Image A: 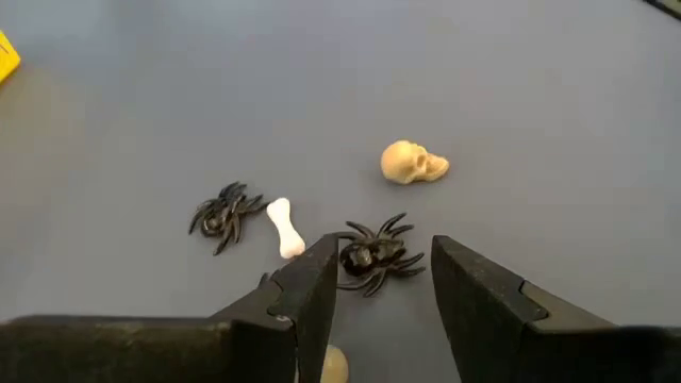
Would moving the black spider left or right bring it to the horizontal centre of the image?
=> right
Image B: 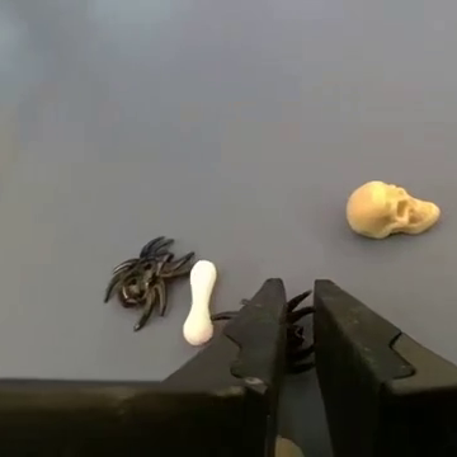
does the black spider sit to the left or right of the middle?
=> left
